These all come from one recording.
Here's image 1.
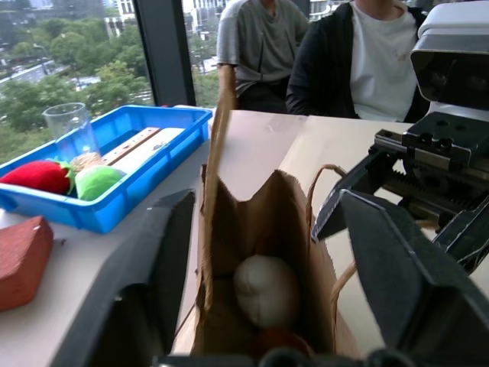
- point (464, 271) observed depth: 6.7cm
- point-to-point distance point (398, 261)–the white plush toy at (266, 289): 17.0cm
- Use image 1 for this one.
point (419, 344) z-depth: 7.1cm
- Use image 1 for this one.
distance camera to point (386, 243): 7.5cm
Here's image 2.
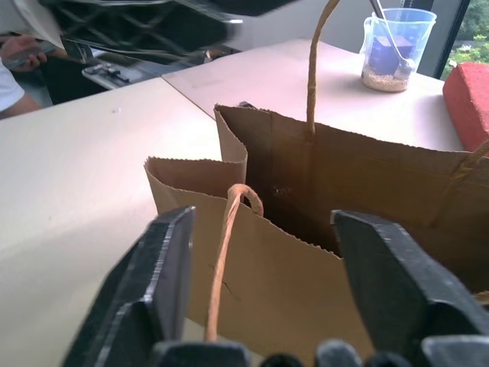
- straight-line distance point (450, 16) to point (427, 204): 84.1cm
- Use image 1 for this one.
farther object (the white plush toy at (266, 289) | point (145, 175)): point (145, 175)
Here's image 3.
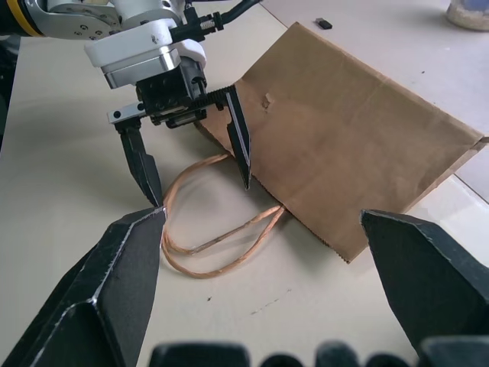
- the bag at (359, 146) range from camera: 24.0cm
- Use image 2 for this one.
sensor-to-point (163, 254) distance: 6.7cm
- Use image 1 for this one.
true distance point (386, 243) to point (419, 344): 2.4cm
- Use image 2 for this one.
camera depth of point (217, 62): 64.1cm
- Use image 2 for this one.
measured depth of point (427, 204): 16.3cm
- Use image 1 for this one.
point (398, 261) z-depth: 7.1cm
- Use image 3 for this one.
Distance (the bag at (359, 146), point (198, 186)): 13.6cm
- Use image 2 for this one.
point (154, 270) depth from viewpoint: 6.3cm
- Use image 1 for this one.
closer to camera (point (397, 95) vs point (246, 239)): point (246, 239)
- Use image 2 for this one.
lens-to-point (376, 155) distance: 16.3cm
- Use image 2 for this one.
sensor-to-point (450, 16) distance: 74.7cm
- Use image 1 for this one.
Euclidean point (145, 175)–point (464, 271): 42.7cm
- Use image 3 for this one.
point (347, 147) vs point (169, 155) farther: point (169, 155)
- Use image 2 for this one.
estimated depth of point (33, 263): 27.3cm
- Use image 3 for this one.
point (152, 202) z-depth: 23.2cm
